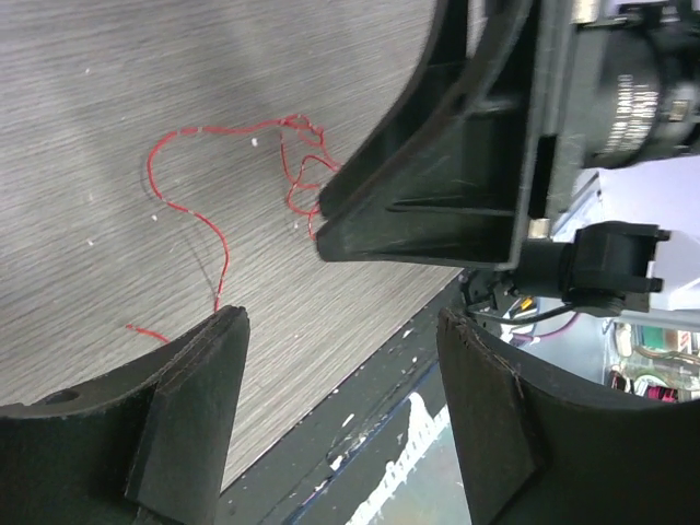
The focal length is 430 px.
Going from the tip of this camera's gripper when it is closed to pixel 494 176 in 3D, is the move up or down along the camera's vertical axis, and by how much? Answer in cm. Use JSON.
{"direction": "up", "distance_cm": 5.2}

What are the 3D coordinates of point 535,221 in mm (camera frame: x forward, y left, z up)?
(169, -73, 17)

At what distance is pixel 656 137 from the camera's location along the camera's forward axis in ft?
0.545

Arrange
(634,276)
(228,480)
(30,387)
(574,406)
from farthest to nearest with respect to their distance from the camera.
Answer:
1. (634,276)
2. (228,480)
3. (30,387)
4. (574,406)

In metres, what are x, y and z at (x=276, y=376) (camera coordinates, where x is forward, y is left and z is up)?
(0.294, 0.051, -0.077)

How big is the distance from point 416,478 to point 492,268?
12.12 inches

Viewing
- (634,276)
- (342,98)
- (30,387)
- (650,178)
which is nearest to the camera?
(30,387)

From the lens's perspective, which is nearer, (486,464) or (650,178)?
(486,464)

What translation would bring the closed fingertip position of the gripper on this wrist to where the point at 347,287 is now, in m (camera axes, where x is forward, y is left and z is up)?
(0.185, 0.000, 0.001)

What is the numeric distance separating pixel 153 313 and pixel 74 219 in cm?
6.3

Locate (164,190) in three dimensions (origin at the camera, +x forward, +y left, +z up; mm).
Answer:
(239, 104, 41)

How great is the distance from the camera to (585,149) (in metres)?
0.166

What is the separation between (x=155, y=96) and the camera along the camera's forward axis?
233 millimetres

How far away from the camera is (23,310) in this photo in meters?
0.198

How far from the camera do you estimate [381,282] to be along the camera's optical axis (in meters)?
0.360

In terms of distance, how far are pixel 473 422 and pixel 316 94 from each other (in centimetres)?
26.1

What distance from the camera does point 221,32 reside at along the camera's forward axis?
0.256 m

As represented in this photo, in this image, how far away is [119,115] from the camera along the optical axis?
0.726 ft

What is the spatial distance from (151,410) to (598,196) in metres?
0.771

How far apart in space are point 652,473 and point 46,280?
0.238m

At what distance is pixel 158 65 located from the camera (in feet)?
0.764

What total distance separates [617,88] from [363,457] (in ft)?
1.021

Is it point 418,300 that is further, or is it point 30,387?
point 418,300

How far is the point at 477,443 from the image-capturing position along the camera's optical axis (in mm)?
103

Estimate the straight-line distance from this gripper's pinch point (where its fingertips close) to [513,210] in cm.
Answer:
7.4

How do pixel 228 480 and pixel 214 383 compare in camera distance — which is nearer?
pixel 214 383

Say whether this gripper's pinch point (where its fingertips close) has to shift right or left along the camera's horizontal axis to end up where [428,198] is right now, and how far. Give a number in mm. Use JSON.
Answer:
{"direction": "right", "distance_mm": 33}
